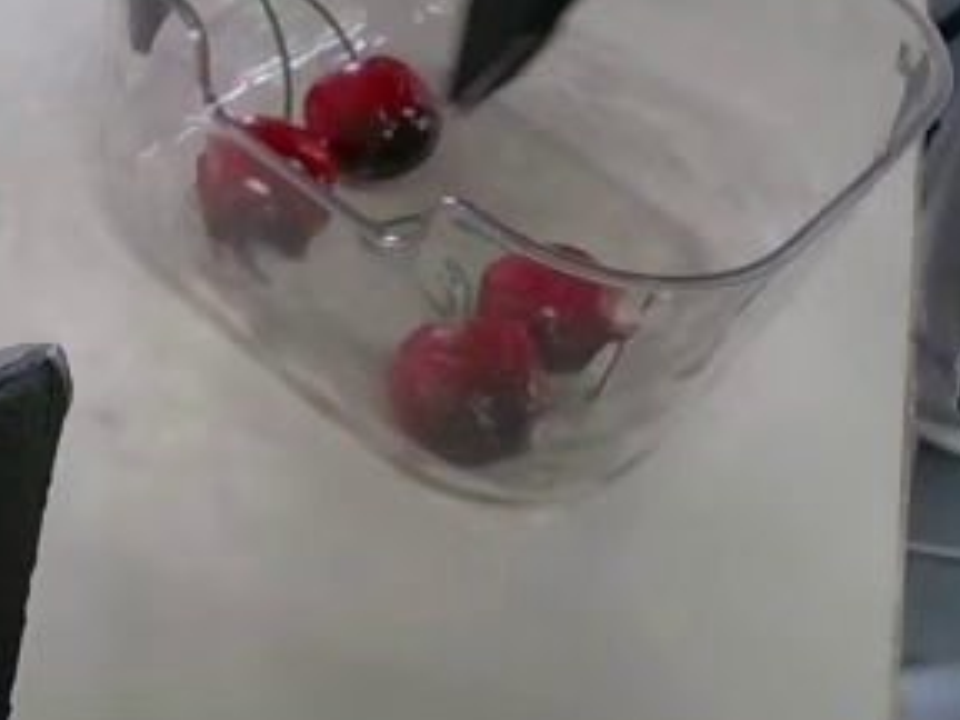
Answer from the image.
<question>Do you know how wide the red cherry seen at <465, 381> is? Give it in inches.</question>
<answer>1.2in</answer>
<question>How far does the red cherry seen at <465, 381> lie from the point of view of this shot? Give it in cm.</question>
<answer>26.2cm</answer>
